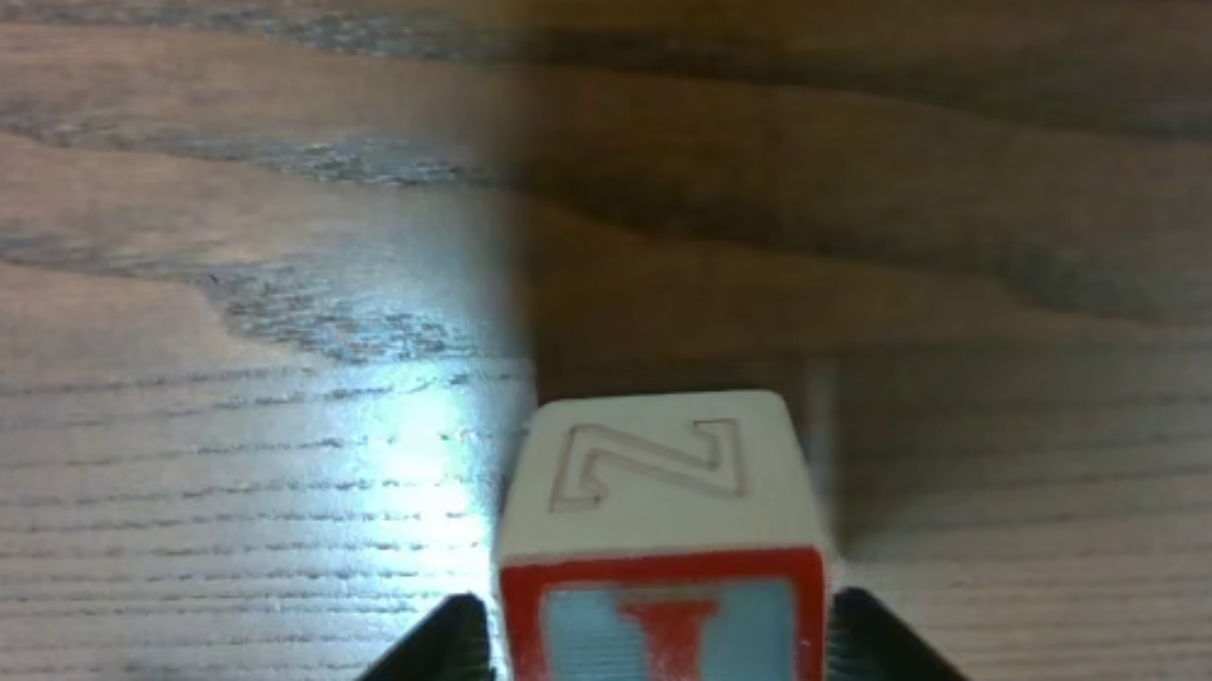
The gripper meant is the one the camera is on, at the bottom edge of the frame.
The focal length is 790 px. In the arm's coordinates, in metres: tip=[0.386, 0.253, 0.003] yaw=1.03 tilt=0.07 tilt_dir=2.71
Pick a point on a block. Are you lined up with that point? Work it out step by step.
Block: at (663, 533)
Going straight down, the gripper lands at: (645, 653)
Offset right in the picture ≈ 0.003 m
Offset up in the picture ≈ 0.025 m
Picture right, in the arm's axes = (cos(yaw), sin(yaw)) = (cos(1.03), sin(1.03)) = (0.515, 0.857)
Picture up, in the arm's axes = (-sin(yaw), cos(yaw)) = (-0.857, 0.515)
Move = offset right · picture right + offset up · picture up = 0.003 · (0.515, 0.857) + 0.025 · (-0.857, 0.515) = (-0.020, 0.015) m
Goal = tip + move = (0.386, 0.253) + (-0.020, 0.015) = (0.366, 0.268) m
Length of the move = √((-0.020)² + 0.015²) = 0.025 m
Lined up (within 0.02 m)? 0.025 ≥ 0.02, so no
